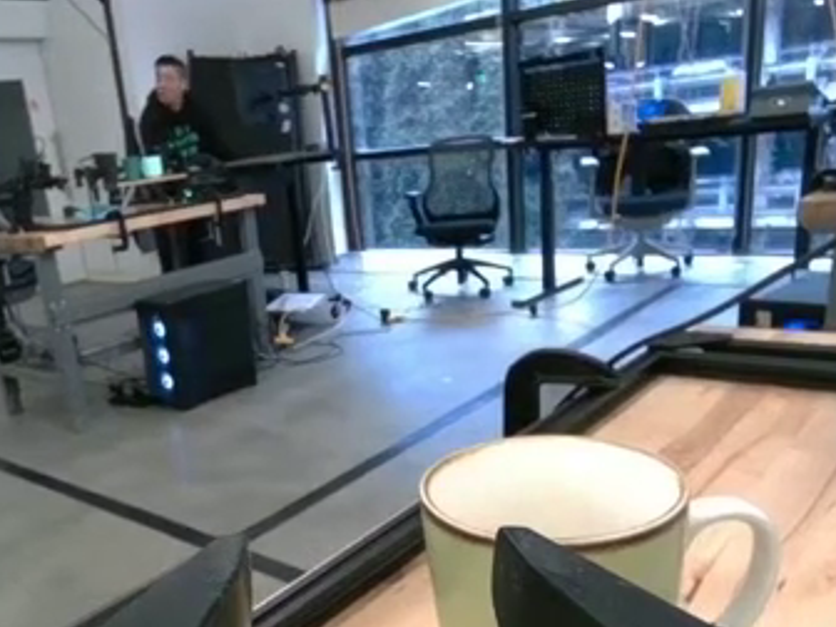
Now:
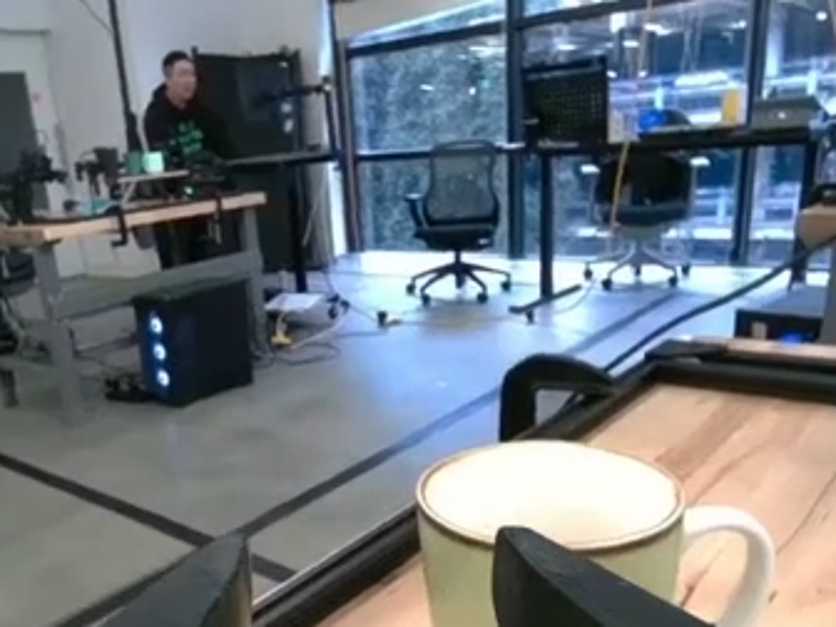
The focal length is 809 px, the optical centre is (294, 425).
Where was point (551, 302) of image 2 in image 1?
[553, 295]
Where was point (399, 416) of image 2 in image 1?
[403, 414]
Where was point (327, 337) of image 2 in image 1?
[330, 336]
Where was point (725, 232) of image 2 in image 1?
[727, 221]
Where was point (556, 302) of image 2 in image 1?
[558, 295]
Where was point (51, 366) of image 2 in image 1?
[55, 373]
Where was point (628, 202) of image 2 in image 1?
[628, 194]
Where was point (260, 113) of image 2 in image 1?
[257, 114]
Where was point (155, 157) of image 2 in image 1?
[154, 161]
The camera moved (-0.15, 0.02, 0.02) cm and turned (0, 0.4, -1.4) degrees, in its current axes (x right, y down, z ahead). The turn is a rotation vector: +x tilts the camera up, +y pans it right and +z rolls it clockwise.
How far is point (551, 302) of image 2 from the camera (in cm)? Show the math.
Match in image 1: (553, 295)
Lens distortion: small
With the camera's turn undone = (553, 295) rotated by (0, -0.4, 1.4) degrees = (550, 302)
Shift in x = 550 - 551 = -1 px, too small to triangulate
Depth ≈ 457.1 cm
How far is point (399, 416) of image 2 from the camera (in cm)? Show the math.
Match in image 1: (403, 414)
Lens distortion: small
With the camera's turn undone = (403, 414) rotated by (0, -0.4, 1.4) degrees = (397, 417)
Shift in x = 397 - 399 = -2 px, too small to triangulate
Depth ≈ 308.2 cm
